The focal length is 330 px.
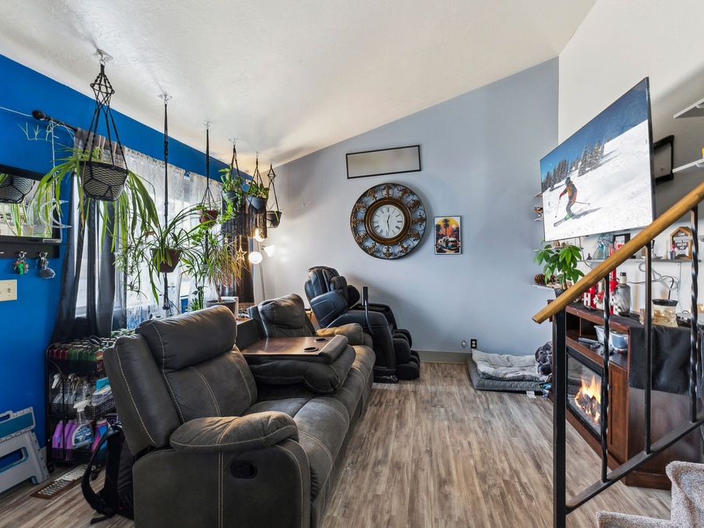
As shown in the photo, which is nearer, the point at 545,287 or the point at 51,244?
the point at 51,244

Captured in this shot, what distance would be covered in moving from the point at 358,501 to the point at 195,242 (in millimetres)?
2034

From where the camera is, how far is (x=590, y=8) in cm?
283

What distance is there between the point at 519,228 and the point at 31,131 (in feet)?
14.3

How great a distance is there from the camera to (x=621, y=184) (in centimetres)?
205

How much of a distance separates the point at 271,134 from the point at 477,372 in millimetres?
3351

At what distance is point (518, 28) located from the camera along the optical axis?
114 inches

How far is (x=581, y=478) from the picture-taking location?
1.87m

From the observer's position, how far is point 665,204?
207cm

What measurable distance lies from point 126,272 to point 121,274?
0.99ft

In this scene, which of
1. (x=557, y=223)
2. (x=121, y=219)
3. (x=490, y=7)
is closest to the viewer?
(x=121, y=219)

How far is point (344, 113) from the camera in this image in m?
3.63

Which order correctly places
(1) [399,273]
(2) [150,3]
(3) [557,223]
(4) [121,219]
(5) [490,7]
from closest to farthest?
(2) [150,3] < (4) [121,219] < (5) [490,7] < (3) [557,223] < (1) [399,273]

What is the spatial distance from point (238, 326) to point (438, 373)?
2.39 meters

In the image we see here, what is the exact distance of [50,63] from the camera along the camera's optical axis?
6.75 ft

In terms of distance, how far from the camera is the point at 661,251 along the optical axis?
2031 mm

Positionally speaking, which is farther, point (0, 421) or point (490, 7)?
point (490, 7)

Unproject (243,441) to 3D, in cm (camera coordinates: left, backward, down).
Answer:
(40, -122, 66)

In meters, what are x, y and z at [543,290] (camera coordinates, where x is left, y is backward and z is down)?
(-2.22, -3.73, 0.31)

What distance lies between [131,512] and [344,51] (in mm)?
3197

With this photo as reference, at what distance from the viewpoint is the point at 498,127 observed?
3.85m

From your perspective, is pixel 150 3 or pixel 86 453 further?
pixel 86 453

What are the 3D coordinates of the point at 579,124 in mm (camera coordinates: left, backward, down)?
(-2195, -3092, -1343)
